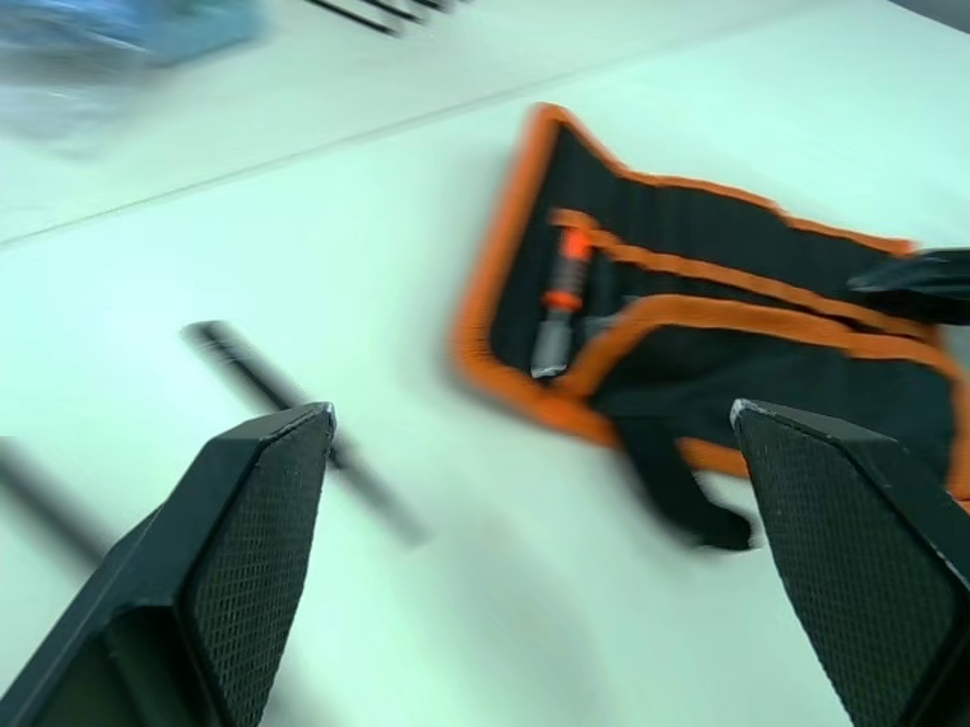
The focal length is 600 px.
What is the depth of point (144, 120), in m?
0.26
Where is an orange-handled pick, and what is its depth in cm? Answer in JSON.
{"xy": [564, 296], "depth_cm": 21.6}
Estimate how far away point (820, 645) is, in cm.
7.9
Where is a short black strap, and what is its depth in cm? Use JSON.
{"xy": [664, 477], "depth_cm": 18.3}
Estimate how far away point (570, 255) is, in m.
0.23
